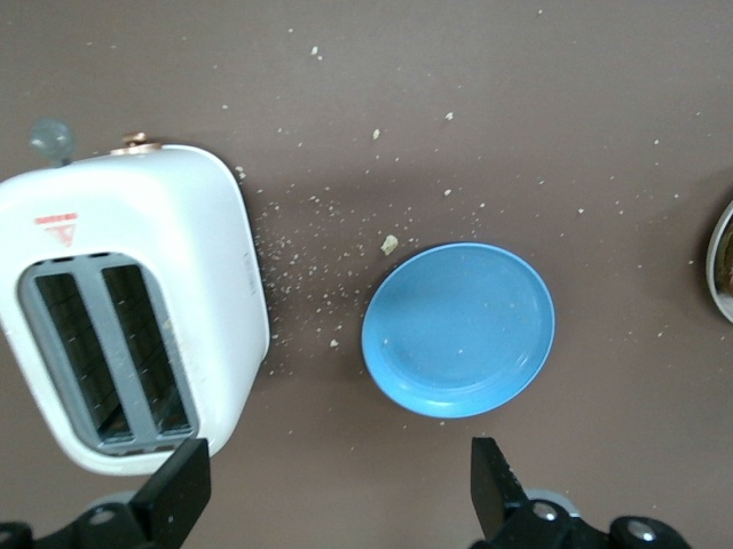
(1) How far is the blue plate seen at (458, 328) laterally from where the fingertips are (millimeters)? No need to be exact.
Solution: Right: 103 mm.
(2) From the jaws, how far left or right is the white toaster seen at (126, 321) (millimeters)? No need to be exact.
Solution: Left: 150 mm.
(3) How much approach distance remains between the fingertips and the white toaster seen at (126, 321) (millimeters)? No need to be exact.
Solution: 128 mm.
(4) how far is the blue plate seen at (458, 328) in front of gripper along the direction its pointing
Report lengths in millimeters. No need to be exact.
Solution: 306 mm.
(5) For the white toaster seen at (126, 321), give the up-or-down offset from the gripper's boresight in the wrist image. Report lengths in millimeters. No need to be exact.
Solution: Up: 23 mm.
